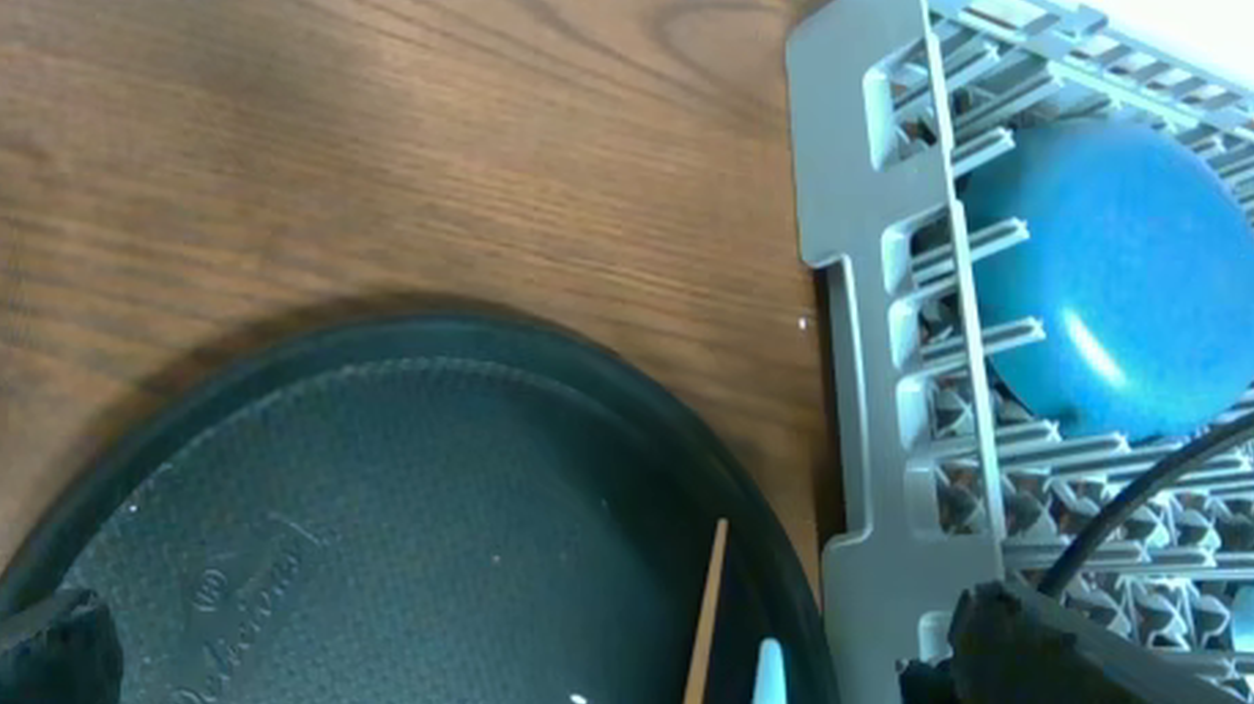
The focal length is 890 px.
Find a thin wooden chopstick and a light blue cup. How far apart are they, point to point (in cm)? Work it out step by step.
Thin wooden chopstick: at (713, 576), depth ≈ 42.0 cm
Light blue cup: at (1140, 278), depth ≈ 46.6 cm
Difference across the image ≈ 27.6 cm
Depth difference = 46.6 - 42.0 = 4.6 cm
Total distance = √(difference across the image² + depth difference²) = √(27.6² + 4.6²) = 28.0 cm
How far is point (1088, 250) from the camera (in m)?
0.459
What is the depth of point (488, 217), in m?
0.428
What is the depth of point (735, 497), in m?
0.427
